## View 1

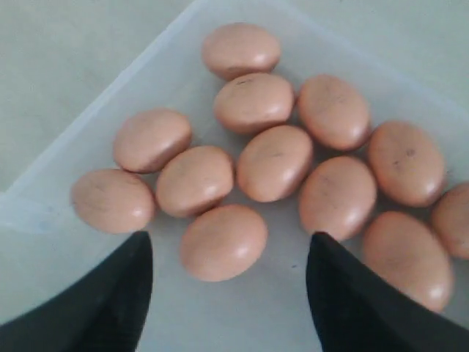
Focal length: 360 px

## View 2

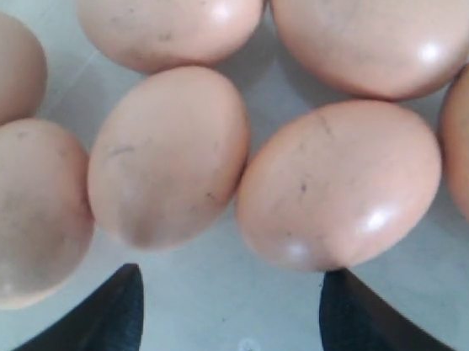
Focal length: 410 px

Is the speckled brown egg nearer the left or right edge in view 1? Left.
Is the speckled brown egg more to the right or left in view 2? Right.
